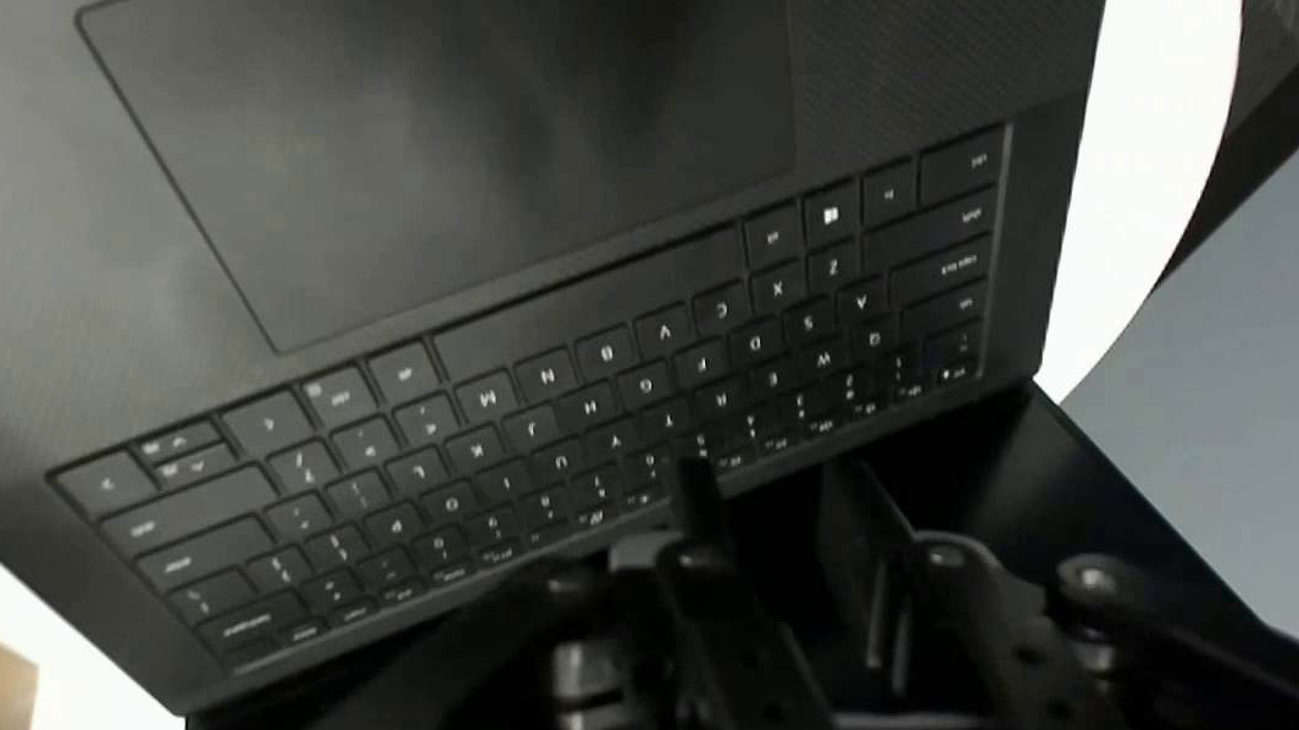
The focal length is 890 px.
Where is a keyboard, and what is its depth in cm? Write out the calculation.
Position in the image: (361, 488)
Edges: (135, 573), (992, 259)
Size in the image = √((992 - 135)² + (573 - 259)²) = 913 px
True size ≈ 28.8 cm
Distance from the camera = focal length · true size / size in the image = 890 · 28.8 / 913 = 28.1 cm
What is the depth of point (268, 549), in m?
0.28
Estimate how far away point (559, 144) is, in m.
0.22
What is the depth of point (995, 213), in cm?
28.5
